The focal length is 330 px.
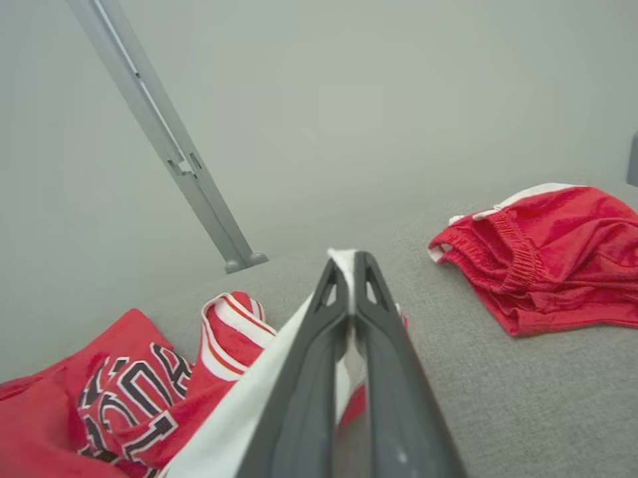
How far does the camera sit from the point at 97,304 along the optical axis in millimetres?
878

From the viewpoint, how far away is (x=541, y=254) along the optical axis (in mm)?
258

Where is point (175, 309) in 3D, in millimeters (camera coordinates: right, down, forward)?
(-189, 94, 451)

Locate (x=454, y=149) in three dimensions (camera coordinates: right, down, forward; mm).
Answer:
(294, -195, 692)

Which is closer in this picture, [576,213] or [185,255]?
[576,213]

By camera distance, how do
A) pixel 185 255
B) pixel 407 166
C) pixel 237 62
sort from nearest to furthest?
pixel 237 62
pixel 407 166
pixel 185 255

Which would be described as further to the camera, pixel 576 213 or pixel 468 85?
pixel 468 85

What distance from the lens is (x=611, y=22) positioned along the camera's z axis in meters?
0.576

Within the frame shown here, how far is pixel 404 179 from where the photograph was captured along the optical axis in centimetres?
72.2

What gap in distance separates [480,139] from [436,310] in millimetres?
543

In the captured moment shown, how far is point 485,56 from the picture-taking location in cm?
60.8

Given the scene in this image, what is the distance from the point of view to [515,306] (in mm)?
248

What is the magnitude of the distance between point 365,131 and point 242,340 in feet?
1.724

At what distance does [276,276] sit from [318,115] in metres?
0.378

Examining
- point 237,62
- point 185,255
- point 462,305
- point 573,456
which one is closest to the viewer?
point 573,456

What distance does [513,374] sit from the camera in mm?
217

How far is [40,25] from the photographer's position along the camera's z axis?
0.581 m

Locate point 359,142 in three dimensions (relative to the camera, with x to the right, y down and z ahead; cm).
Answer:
(8.8, -20.3, 68.6)

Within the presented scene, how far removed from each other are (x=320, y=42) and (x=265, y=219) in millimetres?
380

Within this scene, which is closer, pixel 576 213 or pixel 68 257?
pixel 576 213

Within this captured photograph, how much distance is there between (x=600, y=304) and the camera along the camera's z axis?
23.2 cm

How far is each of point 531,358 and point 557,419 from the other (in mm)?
43

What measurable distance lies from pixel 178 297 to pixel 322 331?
457mm
